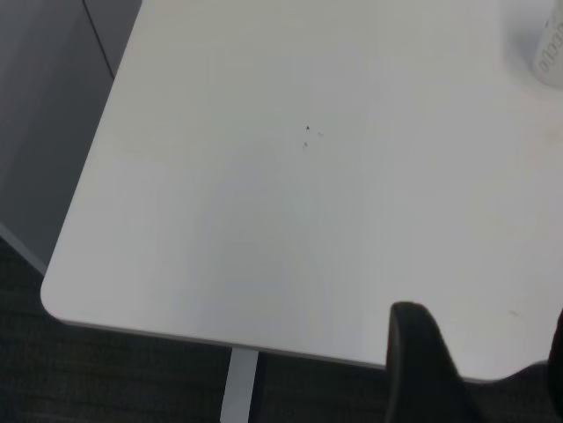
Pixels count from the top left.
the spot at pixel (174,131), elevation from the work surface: 0.0 cm
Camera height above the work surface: 46.8 cm
